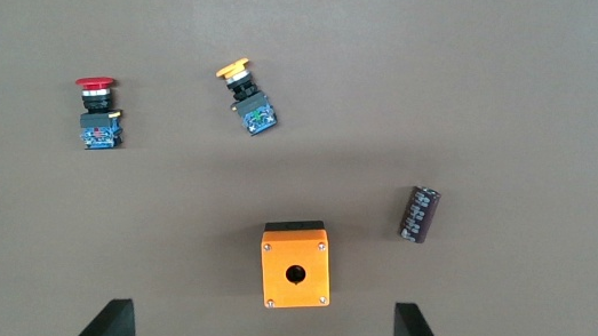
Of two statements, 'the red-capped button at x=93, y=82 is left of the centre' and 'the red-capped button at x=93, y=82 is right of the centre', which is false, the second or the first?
The second
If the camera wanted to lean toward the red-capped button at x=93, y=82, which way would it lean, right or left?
Left
